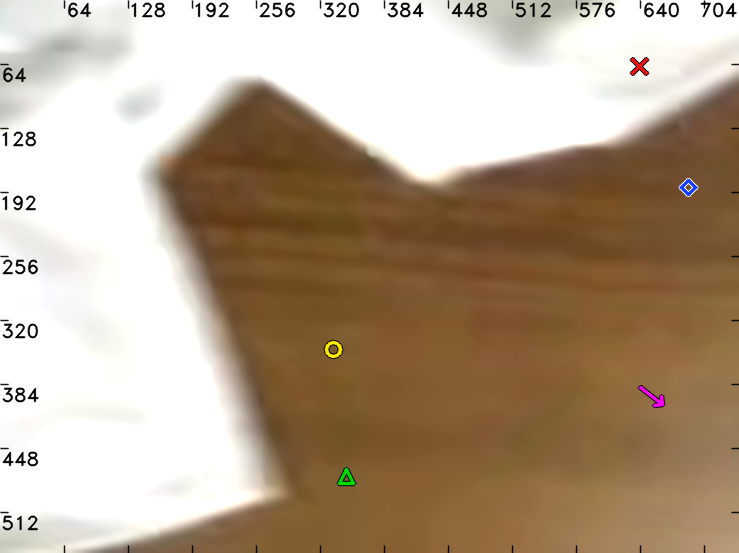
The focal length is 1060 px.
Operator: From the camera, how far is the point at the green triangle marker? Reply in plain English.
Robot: The camera is 352 millimetres from the point at the green triangle marker.
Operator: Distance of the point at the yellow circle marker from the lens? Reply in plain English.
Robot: I'd estimate 349 millimetres.
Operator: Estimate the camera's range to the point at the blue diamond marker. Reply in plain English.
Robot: Around 328 millimetres.
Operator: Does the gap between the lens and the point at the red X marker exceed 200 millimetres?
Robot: Yes
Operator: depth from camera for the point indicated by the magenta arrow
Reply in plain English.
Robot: The camera is 334 millimetres from the point indicated by the magenta arrow.
